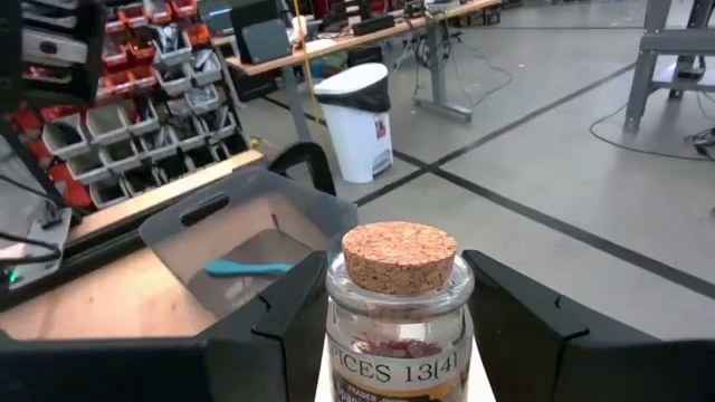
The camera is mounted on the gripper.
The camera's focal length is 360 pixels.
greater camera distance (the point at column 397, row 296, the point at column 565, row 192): the point at column 565, row 192
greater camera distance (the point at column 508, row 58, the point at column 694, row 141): the point at column 508, row 58
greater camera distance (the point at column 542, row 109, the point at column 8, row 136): the point at column 542, row 109
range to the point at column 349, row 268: 0.09 m
